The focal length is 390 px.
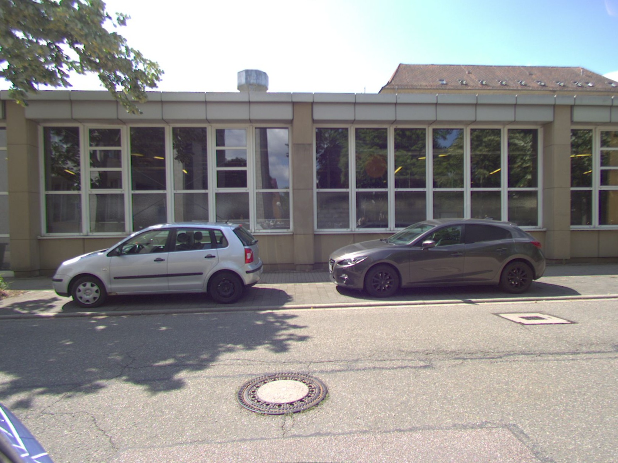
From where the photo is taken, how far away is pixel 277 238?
11.1 meters

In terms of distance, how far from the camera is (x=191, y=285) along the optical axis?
6.93 metres

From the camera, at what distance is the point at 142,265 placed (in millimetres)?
6875

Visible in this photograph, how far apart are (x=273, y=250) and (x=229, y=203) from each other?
72.8 inches

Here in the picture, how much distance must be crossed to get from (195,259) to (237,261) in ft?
2.44

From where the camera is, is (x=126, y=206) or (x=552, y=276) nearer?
(x=552, y=276)

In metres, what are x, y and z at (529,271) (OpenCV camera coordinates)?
(4.30, 0.75, 7.45)

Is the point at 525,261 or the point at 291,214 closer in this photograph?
the point at 525,261

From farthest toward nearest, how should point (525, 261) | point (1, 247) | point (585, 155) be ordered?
point (585, 155) > point (1, 247) > point (525, 261)

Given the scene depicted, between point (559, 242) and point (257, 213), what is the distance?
8954 millimetres

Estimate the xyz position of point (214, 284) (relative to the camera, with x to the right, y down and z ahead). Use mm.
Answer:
(-1696, 933, 6975)

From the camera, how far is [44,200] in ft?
35.7

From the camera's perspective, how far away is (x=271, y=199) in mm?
11200

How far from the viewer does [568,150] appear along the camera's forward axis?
11.2 metres

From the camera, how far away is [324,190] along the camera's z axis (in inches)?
445

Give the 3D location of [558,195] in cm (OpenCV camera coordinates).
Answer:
(732, -105, 1122)

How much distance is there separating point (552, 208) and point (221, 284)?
9.94 metres

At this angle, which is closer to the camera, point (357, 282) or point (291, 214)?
point (357, 282)

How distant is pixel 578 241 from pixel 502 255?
6174mm

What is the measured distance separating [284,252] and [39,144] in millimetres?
7402

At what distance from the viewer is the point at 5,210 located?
12.6 metres

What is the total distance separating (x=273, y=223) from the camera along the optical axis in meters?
11.3

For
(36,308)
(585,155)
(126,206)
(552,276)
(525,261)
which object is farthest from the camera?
(585,155)
